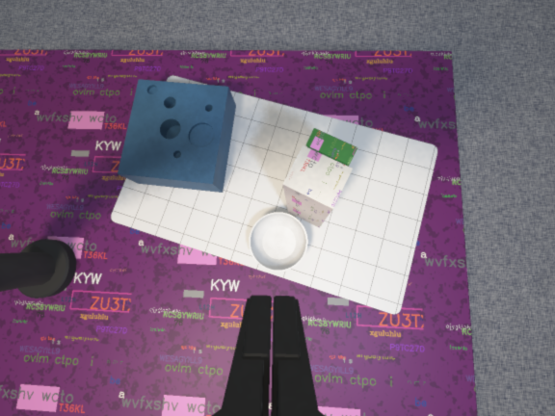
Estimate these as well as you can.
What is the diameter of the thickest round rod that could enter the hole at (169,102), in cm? around 1.9 cm
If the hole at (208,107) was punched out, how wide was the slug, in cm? around 1.2 cm
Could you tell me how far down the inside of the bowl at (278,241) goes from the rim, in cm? around 2.5 cm
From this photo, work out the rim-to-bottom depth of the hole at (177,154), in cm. around 0.9 cm
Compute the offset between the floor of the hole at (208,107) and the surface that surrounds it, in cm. around 1.5 cm
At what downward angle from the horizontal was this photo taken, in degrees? around 81°
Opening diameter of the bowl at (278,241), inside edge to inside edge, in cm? around 8.3 cm
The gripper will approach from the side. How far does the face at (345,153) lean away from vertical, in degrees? around 76°
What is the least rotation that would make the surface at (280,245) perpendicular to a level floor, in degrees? around 90°
